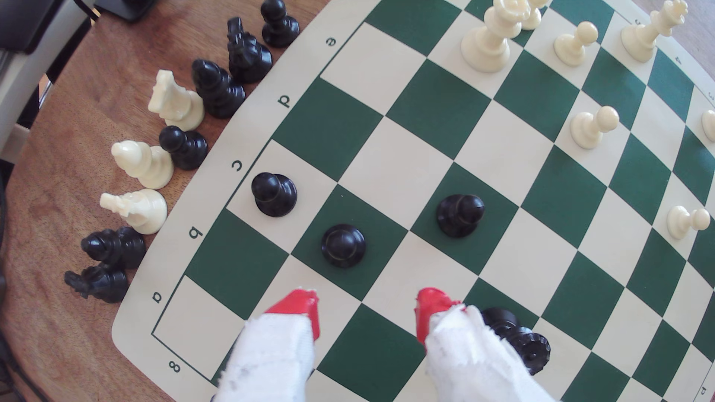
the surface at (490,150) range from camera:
20.3 cm
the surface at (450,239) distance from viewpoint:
19.8 cm
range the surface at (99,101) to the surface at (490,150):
20.7 cm
